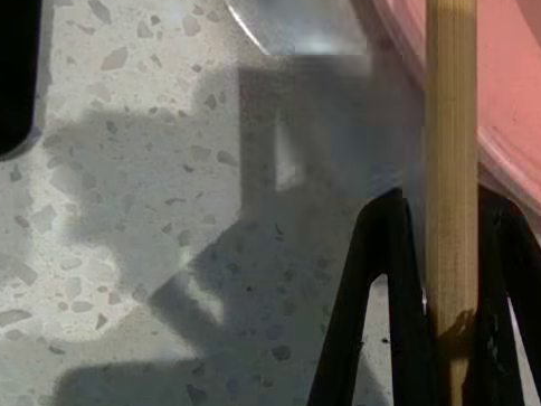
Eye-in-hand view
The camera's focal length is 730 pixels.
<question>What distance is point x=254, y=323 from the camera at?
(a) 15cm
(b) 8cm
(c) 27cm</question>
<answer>(a) 15cm</answer>
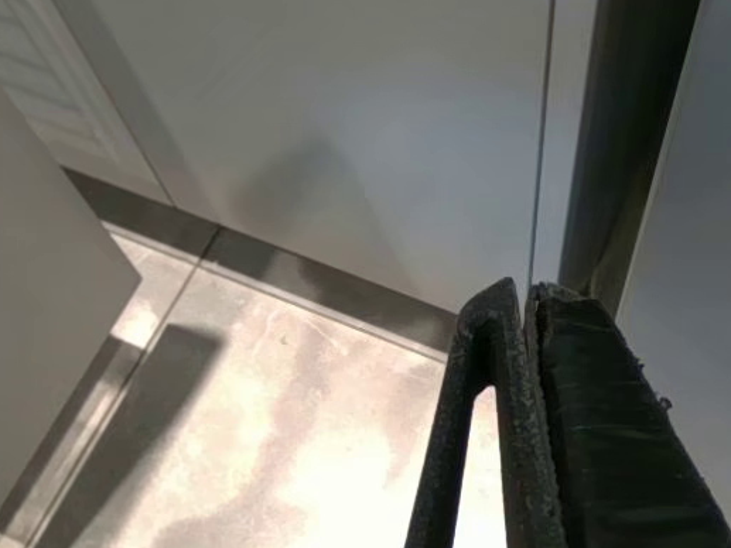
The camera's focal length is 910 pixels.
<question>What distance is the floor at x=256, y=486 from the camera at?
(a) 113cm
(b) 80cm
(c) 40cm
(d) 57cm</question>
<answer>(b) 80cm</answer>
